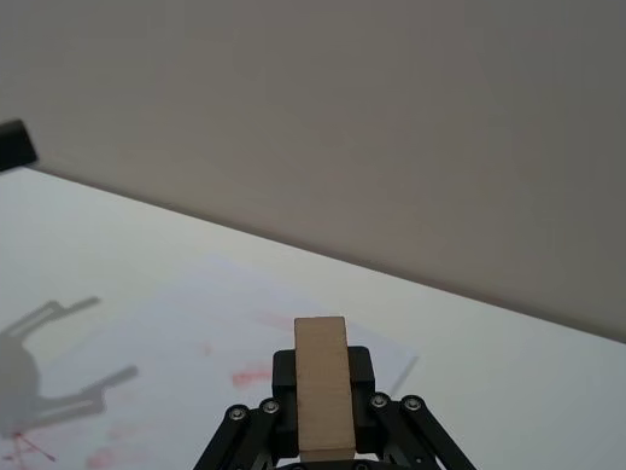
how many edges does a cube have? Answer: A cube has 12 edges.
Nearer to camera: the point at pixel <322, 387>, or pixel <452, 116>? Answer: The point at pixel <322, 387>.
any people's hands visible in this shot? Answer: No, none visible.
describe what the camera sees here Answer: A black gripper holds a tan wooden-looking block over a white surface with a red-marked sheet of paper, with a shadow on the left and a plain grayish wall behind.
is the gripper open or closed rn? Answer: It's closed around a tan block.
